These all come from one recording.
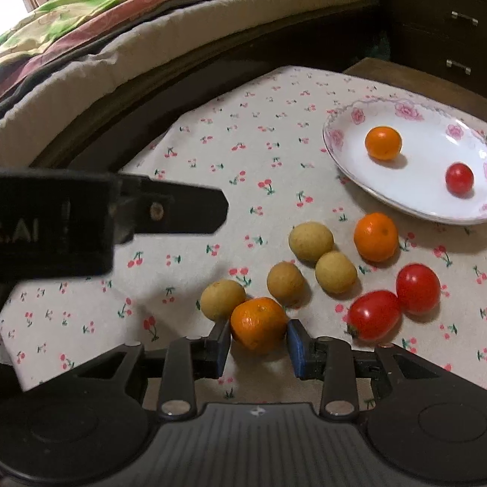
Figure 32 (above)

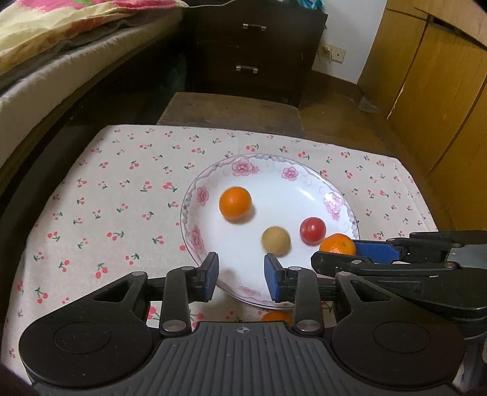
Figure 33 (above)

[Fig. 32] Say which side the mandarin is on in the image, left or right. right
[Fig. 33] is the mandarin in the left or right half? right
